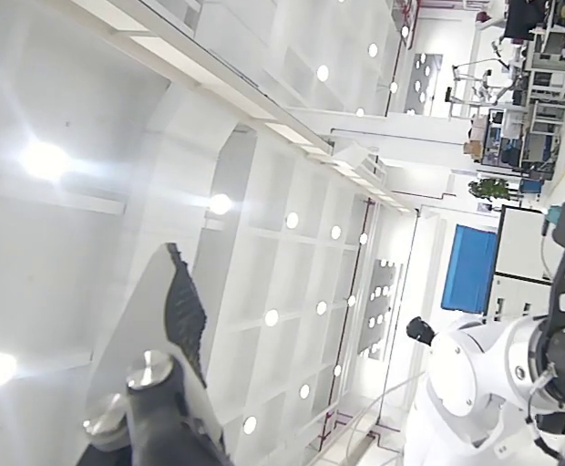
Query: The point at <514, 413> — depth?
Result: Looks like 336 millimetres.
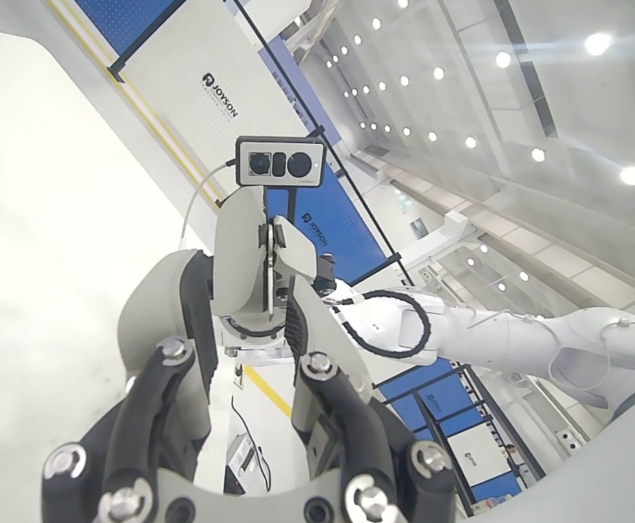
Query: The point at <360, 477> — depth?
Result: Looks like 62 millimetres.
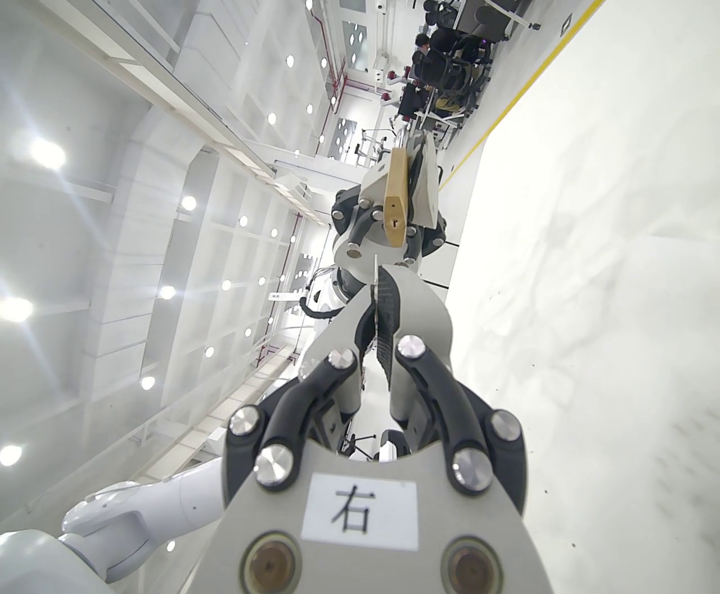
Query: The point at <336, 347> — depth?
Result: Looks like 94 millimetres.
